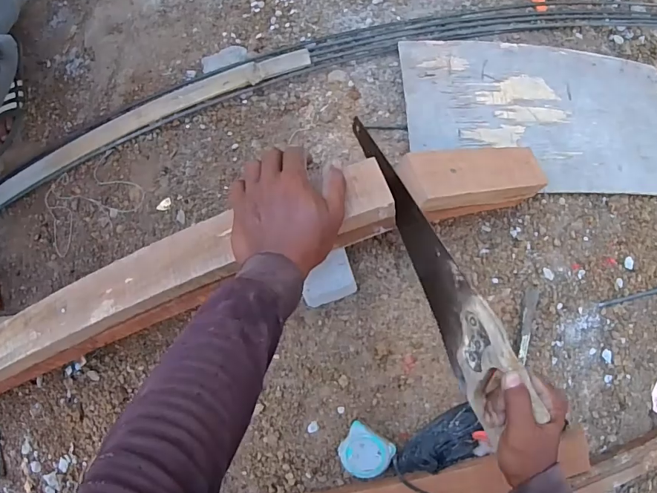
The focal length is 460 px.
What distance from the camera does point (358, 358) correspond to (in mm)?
586

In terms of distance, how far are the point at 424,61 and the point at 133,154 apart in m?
0.46

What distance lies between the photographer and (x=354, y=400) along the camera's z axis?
0.58 metres

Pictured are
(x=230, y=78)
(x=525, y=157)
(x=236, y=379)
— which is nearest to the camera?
(x=236, y=379)

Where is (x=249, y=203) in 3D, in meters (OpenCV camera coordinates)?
(-0.076, -0.041, 0.431)

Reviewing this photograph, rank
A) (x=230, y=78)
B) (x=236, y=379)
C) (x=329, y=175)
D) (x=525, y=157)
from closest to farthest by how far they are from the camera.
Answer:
1. (x=236, y=379)
2. (x=329, y=175)
3. (x=525, y=157)
4. (x=230, y=78)

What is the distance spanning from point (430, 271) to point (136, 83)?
0.57 metres

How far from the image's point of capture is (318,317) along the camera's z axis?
0.59m

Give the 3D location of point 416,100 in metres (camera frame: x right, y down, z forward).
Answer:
(0.123, -0.215, 0.639)

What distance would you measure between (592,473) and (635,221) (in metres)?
0.40

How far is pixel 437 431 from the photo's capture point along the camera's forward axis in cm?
52.8

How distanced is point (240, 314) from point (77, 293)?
0.26m

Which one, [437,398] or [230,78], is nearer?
[437,398]

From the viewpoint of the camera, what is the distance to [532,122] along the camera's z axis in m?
0.63

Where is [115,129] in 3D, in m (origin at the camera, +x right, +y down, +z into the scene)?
(-0.341, -0.190, 0.656)

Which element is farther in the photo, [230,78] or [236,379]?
[230,78]

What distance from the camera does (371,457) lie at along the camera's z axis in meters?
0.53

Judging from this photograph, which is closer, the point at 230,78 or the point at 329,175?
the point at 329,175

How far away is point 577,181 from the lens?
2.040ft

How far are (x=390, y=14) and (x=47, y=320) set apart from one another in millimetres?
681

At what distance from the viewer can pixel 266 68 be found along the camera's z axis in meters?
0.66

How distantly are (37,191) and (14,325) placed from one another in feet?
0.94

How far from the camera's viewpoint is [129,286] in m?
0.46
